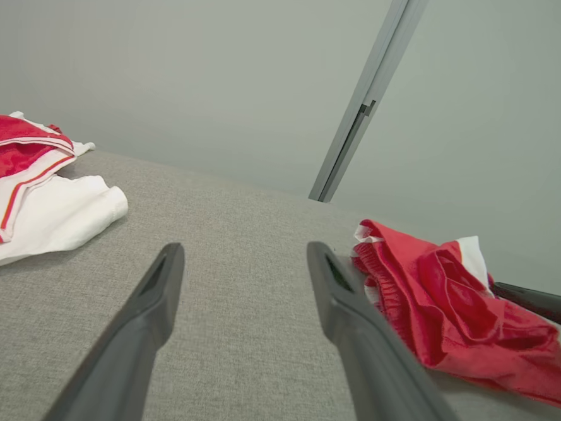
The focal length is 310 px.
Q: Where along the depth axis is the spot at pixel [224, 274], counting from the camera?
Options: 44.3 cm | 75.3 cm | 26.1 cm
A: 26.1 cm
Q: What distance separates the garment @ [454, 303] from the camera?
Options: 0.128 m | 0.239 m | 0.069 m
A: 0.239 m
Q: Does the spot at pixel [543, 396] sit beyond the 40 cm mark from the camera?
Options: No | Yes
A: No
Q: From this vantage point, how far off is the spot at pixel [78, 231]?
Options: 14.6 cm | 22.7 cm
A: 22.7 cm
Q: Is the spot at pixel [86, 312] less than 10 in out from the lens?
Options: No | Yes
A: Yes
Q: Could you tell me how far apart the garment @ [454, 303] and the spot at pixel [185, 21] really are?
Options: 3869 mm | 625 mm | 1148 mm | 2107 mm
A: 625 mm
